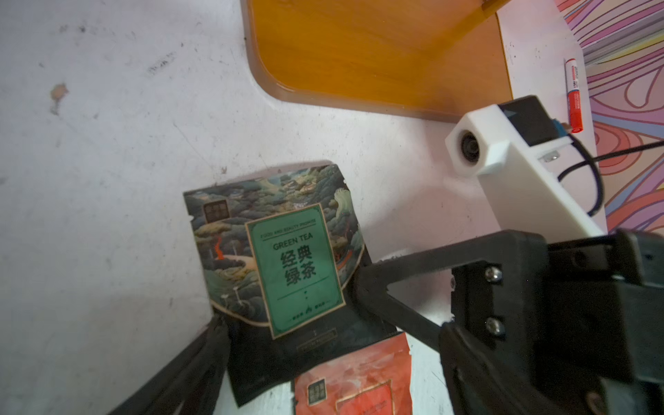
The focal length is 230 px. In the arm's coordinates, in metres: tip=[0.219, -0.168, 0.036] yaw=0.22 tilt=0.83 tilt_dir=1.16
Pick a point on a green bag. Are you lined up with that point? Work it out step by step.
Green bag: pixel (294, 266)
Where the gripper would land if lowered straight down: (311, 322)
Error right in the image: about -0.011 m
Error up in the image: about 0.025 m
Image right, in the arm's axes = (cos(yaw), sin(yaw)) = (cos(0.22), sin(0.22)) = (0.976, 0.218)
Image up, in the arm's axes = (-sin(yaw), cos(yaw)) = (-0.218, 0.976)
Move = error right * image right + error up * image up = -0.011 * (0.976, 0.218) + 0.025 * (-0.218, 0.976) = (-0.016, 0.022) m
Goal = tip + move = (0.219, -0.168) + (-0.016, 0.022) = (0.203, -0.146) m
Length of the move = sqrt((-0.016)^2 + 0.022^2) = 0.027 m
Lined up (within 0.02 m)? 0.027 >= 0.02, so no
